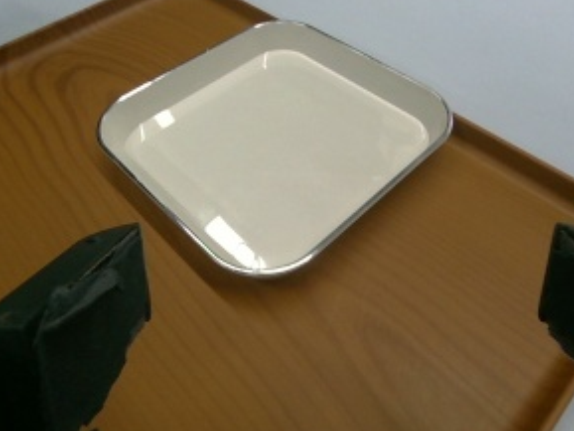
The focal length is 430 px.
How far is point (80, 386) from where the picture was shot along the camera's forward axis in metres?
0.07

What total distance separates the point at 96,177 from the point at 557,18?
0.33 metres

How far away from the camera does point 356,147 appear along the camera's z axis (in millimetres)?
236

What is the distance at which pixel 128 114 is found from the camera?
0.25m

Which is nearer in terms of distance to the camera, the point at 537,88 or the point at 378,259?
the point at 378,259

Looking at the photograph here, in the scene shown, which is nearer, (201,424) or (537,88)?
(201,424)

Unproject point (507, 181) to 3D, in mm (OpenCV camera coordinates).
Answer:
(113, -17, 215)

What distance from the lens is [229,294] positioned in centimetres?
19.3

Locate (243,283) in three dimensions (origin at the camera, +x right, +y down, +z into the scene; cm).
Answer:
(-1.9, 3.0, 19.6)

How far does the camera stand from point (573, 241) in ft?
0.26

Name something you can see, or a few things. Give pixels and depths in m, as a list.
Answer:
- dish (275, 143): 0.244 m
- tray (404, 356): 0.170 m

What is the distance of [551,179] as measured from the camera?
20.5 centimetres

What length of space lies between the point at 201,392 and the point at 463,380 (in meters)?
0.10

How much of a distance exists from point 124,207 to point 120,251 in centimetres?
15.6

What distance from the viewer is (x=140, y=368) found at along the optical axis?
0.18 m

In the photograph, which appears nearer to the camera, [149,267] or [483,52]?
[149,267]

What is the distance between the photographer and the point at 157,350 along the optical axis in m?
0.18

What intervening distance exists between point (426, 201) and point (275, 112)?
0.10 meters
